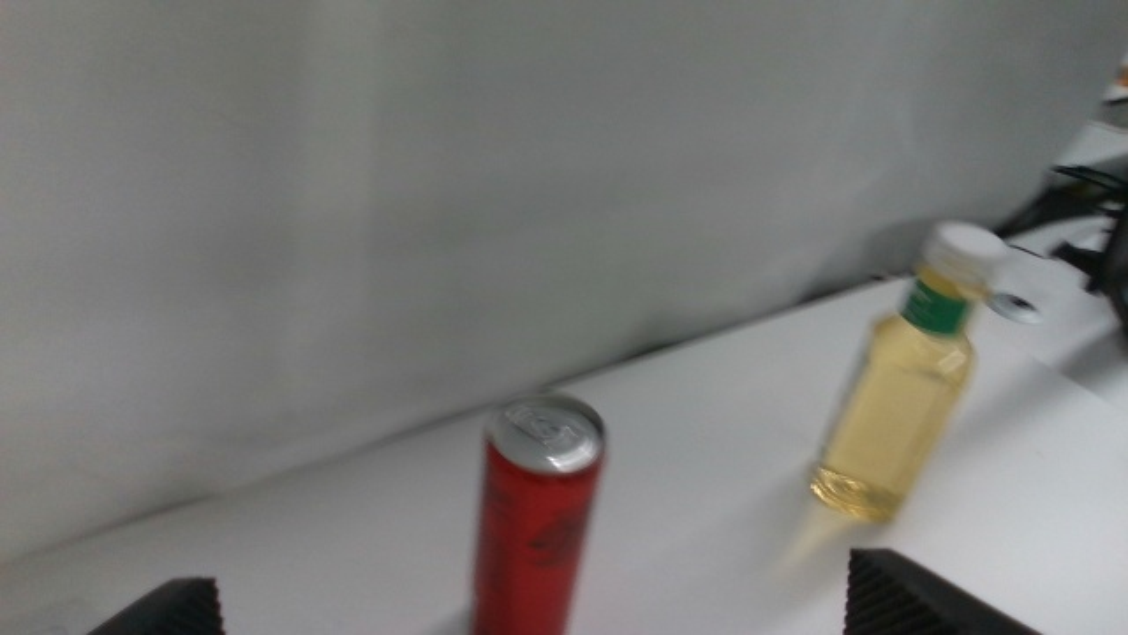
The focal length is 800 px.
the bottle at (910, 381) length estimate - 185 millimeters.
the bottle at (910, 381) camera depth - 453 millimeters.
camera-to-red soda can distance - 321 millimeters.
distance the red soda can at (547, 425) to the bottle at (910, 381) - 241 millimeters.
